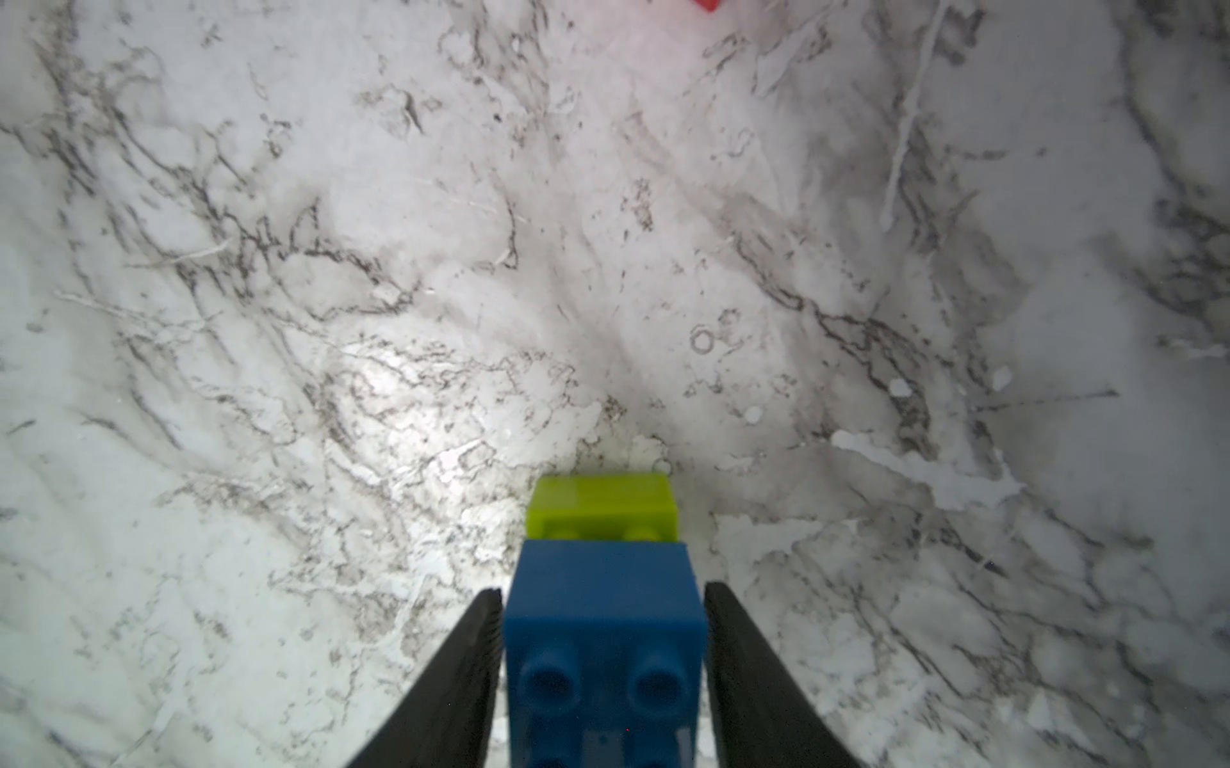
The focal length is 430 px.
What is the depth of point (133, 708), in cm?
12.1
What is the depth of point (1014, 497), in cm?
10.7
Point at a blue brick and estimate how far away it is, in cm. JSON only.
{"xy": [604, 614], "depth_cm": 6.8}
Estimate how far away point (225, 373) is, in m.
0.106
